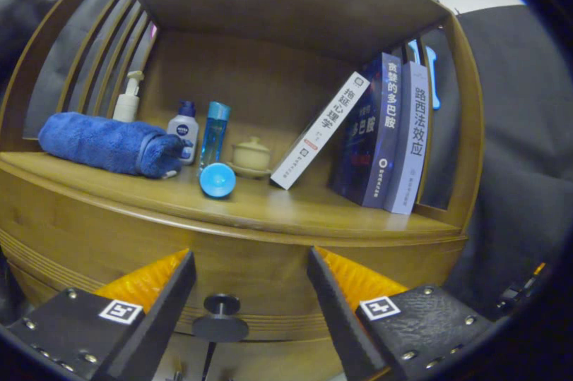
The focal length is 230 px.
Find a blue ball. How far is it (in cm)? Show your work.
Position in the image: (217, 180)
Edges: (199, 180), (236, 180)
Apparent span = 236 - 199 = 37 px
Physical span ≈ 3.4 cm
Depth = focal length * physical span / apparent span = 230 * 3.4 / 37 = 21.1 cm
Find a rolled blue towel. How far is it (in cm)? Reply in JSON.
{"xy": [113, 145], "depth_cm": 20.5}
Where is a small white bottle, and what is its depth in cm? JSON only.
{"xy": [183, 129], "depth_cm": 42.1}
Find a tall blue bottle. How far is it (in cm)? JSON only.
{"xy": [214, 135], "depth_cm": 41.9}
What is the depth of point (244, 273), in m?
0.148
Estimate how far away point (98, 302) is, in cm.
6.0
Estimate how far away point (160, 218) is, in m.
0.146
